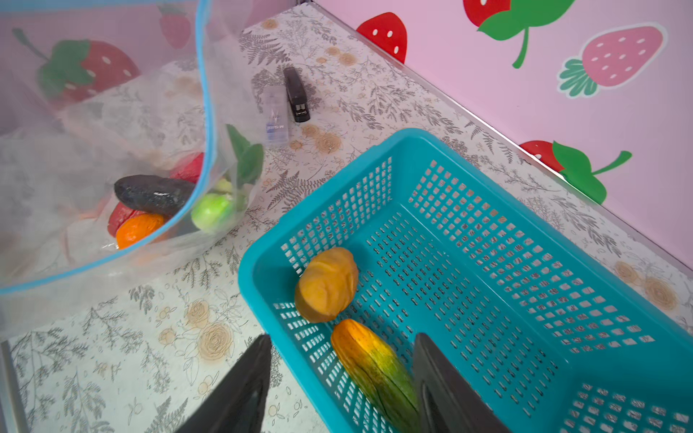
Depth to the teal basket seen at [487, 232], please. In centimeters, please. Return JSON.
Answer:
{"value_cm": 29.7}
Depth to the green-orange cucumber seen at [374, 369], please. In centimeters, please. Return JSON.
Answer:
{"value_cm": 24.0}
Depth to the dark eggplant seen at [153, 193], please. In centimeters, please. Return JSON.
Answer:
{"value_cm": 26.1}
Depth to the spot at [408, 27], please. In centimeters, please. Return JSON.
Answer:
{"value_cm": 49.6}
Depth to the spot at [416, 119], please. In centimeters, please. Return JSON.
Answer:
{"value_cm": 45.4}
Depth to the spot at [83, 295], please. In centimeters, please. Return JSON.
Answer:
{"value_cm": 30.4}
